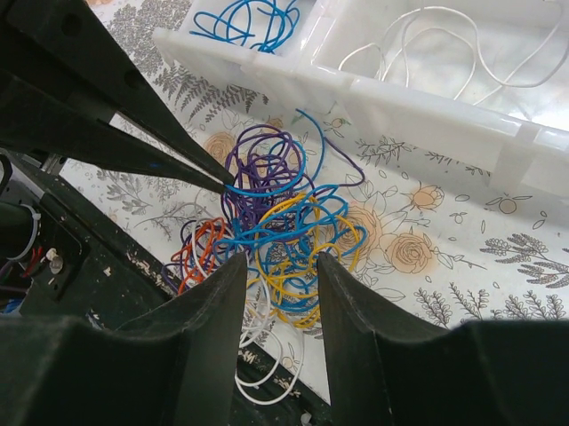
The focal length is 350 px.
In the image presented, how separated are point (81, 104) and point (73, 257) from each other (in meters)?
0.279

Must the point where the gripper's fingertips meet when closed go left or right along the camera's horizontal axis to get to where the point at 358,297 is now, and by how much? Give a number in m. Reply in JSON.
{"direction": "right", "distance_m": 0.021}

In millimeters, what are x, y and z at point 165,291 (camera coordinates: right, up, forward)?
(-109, -69, 320)

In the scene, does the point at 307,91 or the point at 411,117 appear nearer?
the point at 411,117

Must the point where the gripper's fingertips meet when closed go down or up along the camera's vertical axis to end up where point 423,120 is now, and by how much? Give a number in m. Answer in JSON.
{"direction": "up", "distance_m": 0.068}

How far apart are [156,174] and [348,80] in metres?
0.112

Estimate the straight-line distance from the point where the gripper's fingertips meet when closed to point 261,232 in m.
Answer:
0.108

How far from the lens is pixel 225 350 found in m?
0.096

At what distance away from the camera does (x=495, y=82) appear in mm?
228

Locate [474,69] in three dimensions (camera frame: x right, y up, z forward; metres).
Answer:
(0.129, 0.100, 0.235)

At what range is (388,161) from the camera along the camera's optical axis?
0.250m

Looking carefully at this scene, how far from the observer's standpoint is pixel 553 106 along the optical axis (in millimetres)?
211

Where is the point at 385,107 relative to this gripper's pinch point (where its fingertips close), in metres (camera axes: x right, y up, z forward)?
(0.055, 0.077, 0.035)

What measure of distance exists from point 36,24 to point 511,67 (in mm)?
258

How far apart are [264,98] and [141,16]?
234 millimetres

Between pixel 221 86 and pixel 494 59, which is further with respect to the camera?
pixel 221 86

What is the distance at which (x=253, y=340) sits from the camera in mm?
265

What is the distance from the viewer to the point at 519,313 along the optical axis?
0.647ft

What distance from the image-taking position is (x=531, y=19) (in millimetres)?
219

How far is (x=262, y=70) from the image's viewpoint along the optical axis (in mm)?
218

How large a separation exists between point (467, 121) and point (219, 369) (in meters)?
0.146

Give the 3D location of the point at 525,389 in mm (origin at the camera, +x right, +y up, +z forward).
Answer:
(21, -15, 30)

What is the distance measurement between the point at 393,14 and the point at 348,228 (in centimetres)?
15.5

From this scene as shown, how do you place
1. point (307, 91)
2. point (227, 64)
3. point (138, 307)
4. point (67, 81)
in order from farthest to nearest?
point (138, 307) → point (227, 64) → point (307, 91) → point (67, 81)

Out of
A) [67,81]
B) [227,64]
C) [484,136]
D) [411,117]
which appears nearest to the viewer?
[67,81]

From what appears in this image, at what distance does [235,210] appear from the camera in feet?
0.875
